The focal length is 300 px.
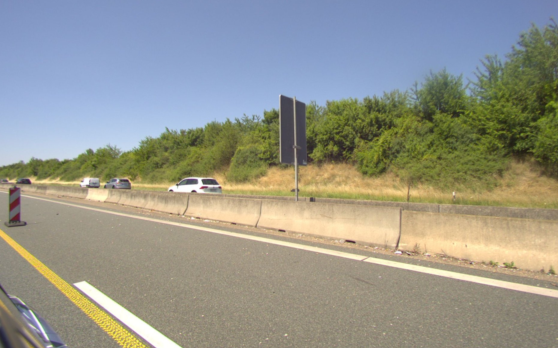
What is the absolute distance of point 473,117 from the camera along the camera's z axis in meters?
28.6

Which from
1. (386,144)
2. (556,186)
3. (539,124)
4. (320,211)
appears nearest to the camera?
(320,211)

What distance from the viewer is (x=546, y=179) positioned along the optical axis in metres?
23.2

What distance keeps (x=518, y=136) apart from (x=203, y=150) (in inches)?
1759

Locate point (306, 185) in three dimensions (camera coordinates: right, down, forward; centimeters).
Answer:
(325, 129, 3519)

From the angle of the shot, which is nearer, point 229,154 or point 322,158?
point 322,158

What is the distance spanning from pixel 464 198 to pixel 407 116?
15.4 metres

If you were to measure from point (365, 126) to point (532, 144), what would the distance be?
48.0 ft

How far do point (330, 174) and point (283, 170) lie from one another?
27.1 feet

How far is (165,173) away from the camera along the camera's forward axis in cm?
5744

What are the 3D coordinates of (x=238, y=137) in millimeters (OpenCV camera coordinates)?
(-7088, -6227, 51958)

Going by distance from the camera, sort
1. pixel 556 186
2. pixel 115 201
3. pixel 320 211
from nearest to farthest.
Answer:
1. pixel 320 211
2. pixel 115 201
3. pixel 556 186

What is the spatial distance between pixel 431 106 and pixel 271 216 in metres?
28.5

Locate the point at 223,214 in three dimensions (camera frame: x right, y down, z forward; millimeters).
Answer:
(-1795, 1267, 9709)

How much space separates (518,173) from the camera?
80.4 ft

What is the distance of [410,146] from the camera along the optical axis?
30765 millimetres

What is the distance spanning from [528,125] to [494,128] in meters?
2.84

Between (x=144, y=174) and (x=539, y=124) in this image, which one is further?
(x=144, y=174)

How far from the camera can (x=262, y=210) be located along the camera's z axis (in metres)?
8.59

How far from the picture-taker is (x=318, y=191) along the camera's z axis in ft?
97.5

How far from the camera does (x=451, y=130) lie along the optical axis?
2977 cm

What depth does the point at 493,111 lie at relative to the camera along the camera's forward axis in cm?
2842

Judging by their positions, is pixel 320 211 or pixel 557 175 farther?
pixel 557 175
